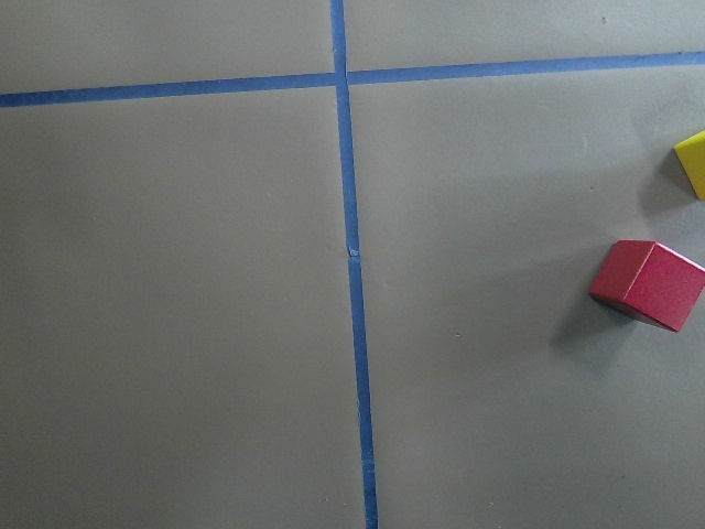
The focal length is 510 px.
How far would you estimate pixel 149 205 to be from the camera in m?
0.390

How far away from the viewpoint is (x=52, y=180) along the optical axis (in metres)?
0.387

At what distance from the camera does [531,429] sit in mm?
410

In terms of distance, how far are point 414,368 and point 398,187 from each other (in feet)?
0.466

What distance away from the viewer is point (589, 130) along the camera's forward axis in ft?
1.306

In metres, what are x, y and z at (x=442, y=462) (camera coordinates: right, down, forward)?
(0.071, 0.155, 0.408)

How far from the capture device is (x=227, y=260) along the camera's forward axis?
39.4cm

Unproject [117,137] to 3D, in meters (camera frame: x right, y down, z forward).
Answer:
(-0.178, -0.098, 0.387)

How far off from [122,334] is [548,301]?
1.090 feet

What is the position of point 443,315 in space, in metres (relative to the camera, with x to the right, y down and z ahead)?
(0.071, 0.038, 0.402)

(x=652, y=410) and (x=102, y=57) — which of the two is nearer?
(x=102, y=57)

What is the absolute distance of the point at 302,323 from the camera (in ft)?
1.309

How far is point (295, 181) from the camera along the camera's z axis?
393mm

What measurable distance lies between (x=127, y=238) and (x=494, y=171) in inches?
11.28

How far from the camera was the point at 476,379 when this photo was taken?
0.406 metres

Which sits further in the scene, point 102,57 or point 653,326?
point 653,326

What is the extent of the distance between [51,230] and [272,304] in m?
0.177

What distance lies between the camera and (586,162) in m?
0.399

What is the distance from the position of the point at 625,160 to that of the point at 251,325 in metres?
0.319

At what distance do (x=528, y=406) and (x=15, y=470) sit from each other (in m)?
0.406
